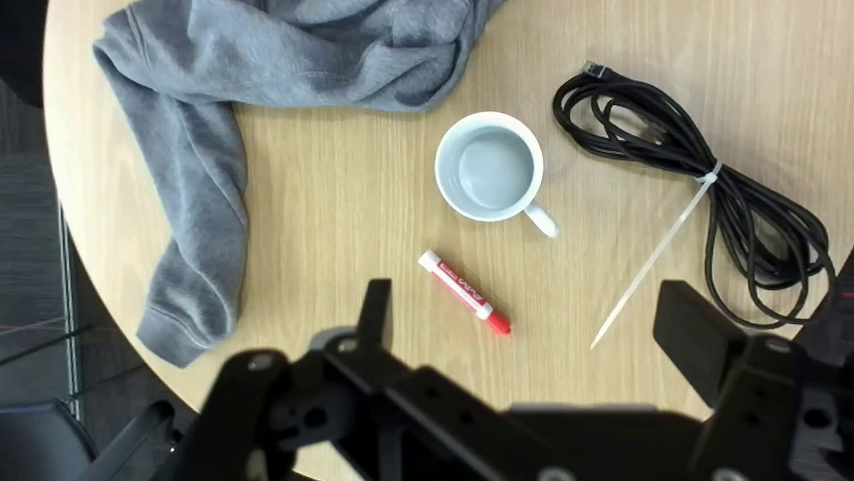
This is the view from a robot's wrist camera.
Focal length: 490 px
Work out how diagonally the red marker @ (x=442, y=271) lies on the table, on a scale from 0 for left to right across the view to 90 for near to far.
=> 41°.
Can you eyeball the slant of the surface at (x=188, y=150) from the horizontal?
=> 14°.
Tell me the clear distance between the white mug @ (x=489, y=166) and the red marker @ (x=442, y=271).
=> 63 millimeters.
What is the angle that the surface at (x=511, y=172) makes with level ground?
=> 5°.
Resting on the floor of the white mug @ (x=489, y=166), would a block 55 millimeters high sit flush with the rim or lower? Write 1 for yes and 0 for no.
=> 1
